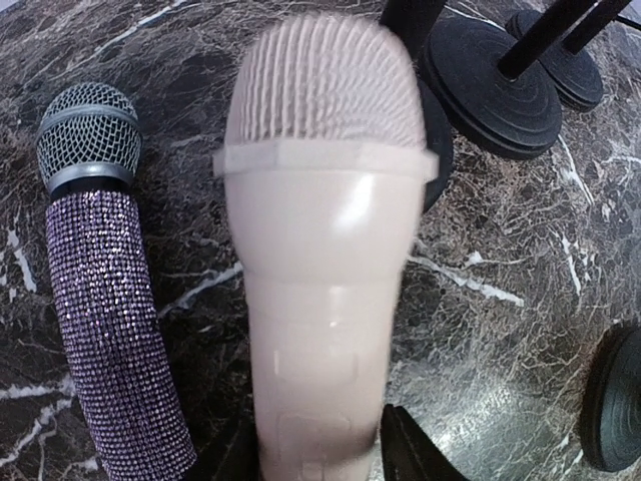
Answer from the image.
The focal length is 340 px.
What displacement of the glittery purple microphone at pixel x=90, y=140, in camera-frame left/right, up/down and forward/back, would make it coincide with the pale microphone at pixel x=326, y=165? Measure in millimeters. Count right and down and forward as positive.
[87, 24, -45]

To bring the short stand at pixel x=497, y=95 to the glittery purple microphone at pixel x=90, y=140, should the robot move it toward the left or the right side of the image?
left

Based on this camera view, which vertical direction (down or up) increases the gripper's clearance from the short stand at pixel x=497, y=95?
down

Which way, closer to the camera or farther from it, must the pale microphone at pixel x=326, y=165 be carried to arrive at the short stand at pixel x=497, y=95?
farther

